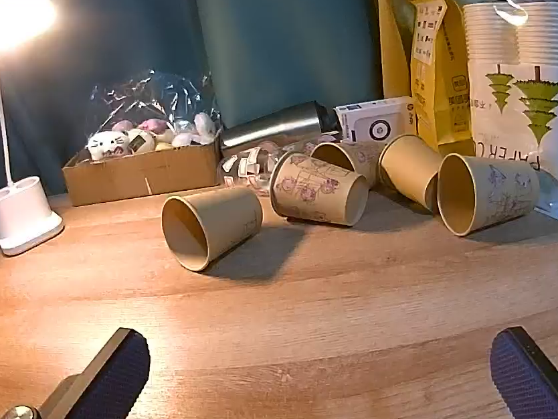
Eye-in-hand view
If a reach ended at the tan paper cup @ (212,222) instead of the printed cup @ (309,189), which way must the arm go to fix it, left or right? right
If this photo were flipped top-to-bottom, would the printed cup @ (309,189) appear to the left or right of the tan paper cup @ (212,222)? right
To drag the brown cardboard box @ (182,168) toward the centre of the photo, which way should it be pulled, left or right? right
